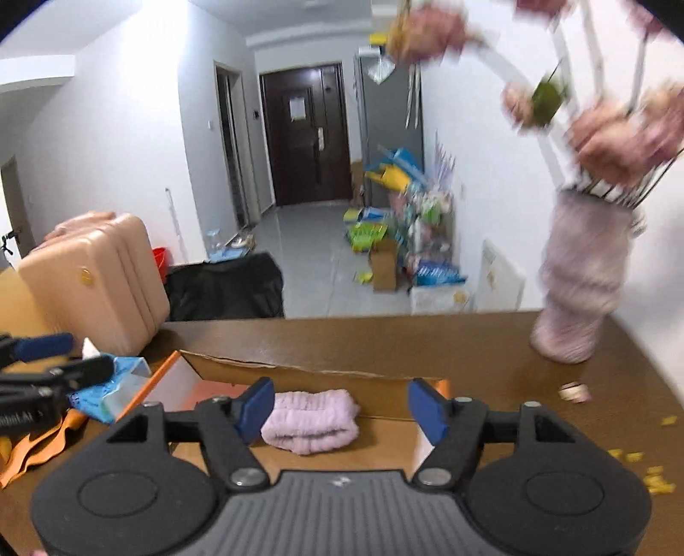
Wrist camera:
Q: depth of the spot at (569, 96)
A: The spot at (569, 96) appears at a camera distance of 18.3 centimetres.
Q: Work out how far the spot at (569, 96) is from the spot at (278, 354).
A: Taking depth into account, the spot at (569, 96) and the spot at (278, 354) are 49.0 centimetres apart.
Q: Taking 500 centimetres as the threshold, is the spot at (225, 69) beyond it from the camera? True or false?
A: false
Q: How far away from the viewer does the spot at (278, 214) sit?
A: The range from the camera to the spot at (278, 214) is 424.5 centimetres.
